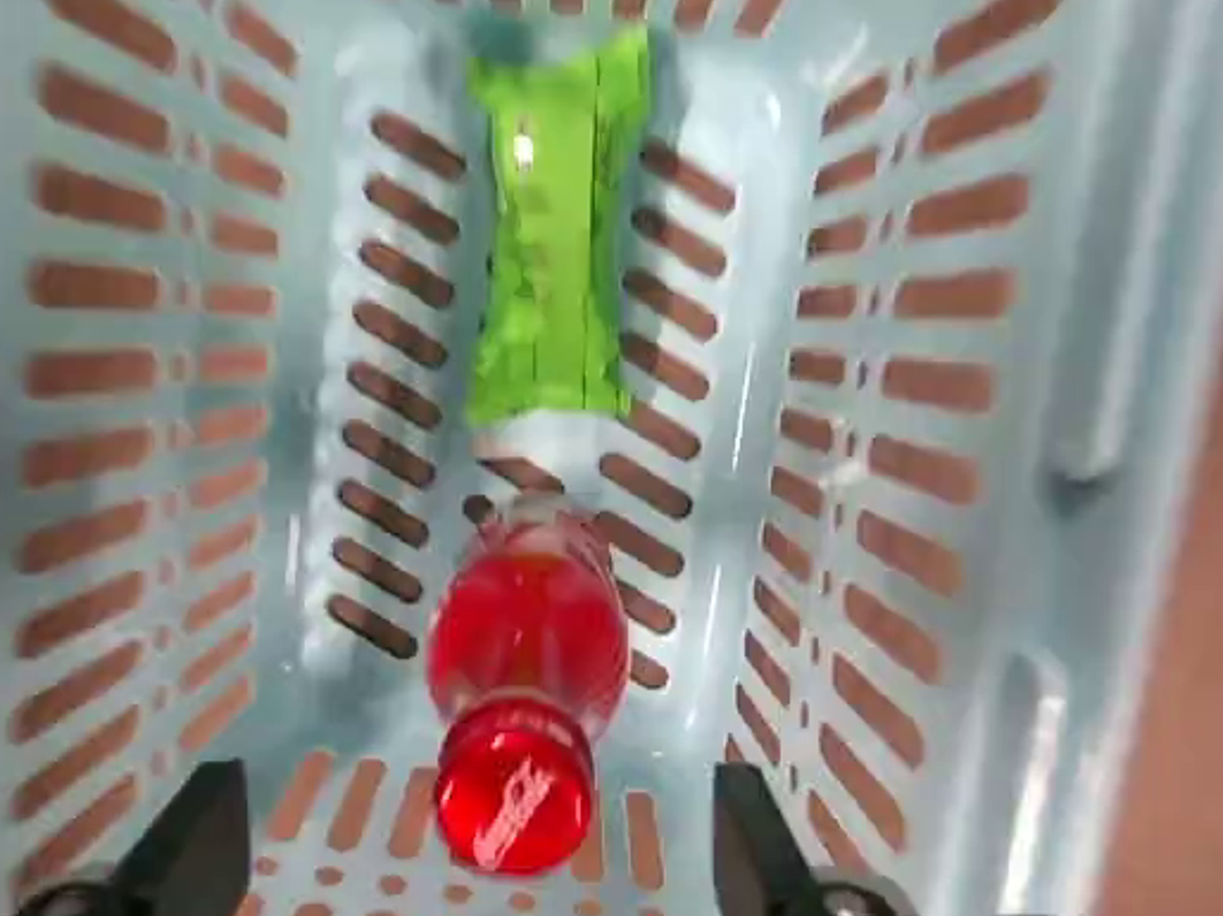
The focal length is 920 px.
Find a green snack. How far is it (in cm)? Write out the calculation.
Pixel: (567, 122)
Edge pixels: (559, 65), (559, 408)
Apparent span = 408 − 65 = 343 px
Real span ≈ 10.9 cm
Depth = focal length × real span ÷ apparent span = 920 × 10.9 ÷ 343 = 29.2 cm
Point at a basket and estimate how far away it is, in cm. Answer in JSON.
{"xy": [143, 217], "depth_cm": 22.2}
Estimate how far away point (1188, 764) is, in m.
0.345
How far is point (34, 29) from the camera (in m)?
0.176
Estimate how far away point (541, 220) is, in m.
0.282
